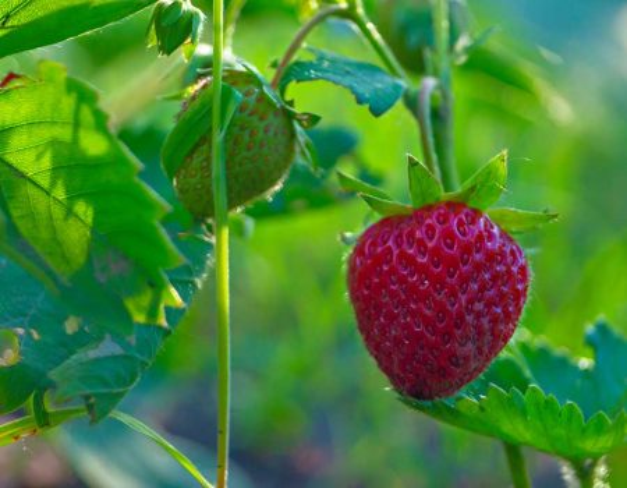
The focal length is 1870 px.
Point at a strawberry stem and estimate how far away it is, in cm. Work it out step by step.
Position in the image: (428, 124)
Endpoints: (424, 78), (438, 179)
Span in pixels = sqrt((438 - 424)^2 + (179 - 78)^2) = 102 px
Actual span: about 1.7 cm
Distance from the camera = focal length * actual span / span in pixels = 1870 * 1.7 / 102 = 31.2 cm
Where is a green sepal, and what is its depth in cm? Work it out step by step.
Position in the image: (197, 126)
Endpoints: (162, 163), (231, 87)
Span in pixels = sqrt((231 - 162)^2 + (163 - 87)^2) = 103 px
Actual span: about 1.6 cm
Distance from the camera = focal length * actual span / span in pixels = 1870 * 1.6 / 103 = 29.0 cm
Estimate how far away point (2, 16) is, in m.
0.27
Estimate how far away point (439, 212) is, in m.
0.31
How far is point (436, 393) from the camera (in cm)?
29.8
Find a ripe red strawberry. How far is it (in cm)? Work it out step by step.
Position in the image: (436, 296)
Endpoints: (414, 396), (457, 204)
Span in pixels = sqrt((457 - 414)^2 + (396 - 204)^2) = 197 px
Actual span: about 3.2 cm
Distance from the camera = focal length * actual span / span in pixels = 1870 * 3.2 / 197 = 30.4 cm
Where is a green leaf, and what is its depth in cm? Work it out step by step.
Position in the image: (349, 78)
Endpoints: (290, 64), (401, 94)
Span in pixels = sqrt((401 - 290)^2 + (94 - 64)^2) = 115 px
Actual span: about 1.9 cm
Distance from the camera = focal length * actual span / span in pixels = 1870 * 1.9 / 115 = 30.9 cm
